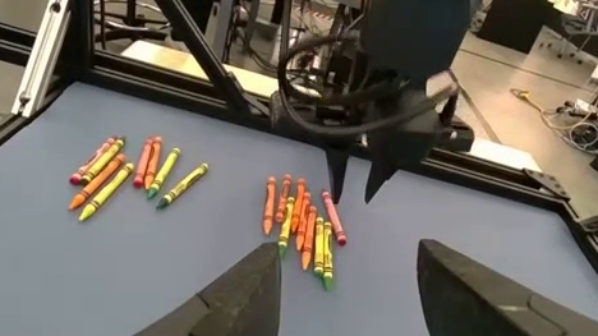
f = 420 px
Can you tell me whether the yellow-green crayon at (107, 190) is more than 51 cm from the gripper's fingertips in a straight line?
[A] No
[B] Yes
A

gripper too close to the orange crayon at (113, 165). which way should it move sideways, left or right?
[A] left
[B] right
B

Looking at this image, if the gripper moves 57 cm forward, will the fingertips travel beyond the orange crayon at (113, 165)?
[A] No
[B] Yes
B

